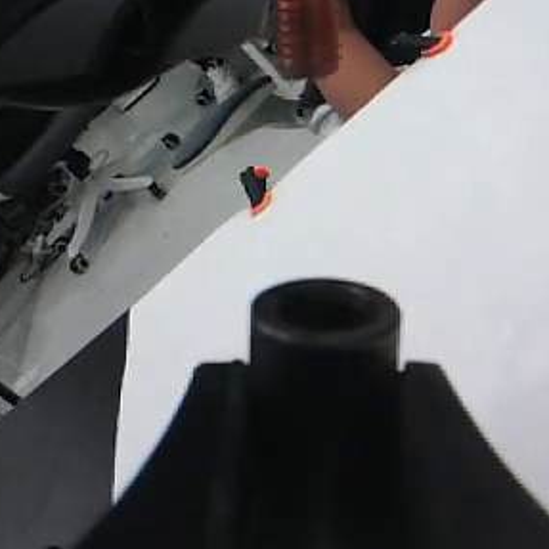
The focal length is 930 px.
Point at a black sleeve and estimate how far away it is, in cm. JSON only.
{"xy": [324, 519], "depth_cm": 10.4}
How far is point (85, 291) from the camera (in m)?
3.310
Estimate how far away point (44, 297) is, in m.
3.584
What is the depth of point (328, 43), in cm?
11.1
